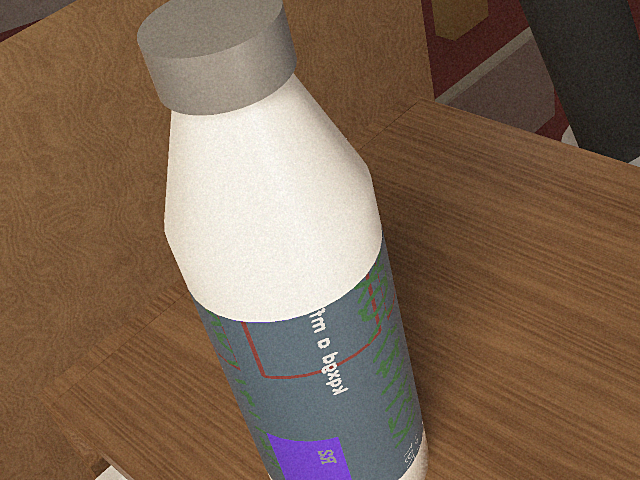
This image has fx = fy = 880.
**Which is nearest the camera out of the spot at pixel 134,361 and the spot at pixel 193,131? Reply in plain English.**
Closer: the spot at pixel 193,131

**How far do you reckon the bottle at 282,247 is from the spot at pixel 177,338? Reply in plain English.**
That's roughly 0.158 m.

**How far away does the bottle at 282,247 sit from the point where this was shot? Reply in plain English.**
I'd estimate 0.185 m.

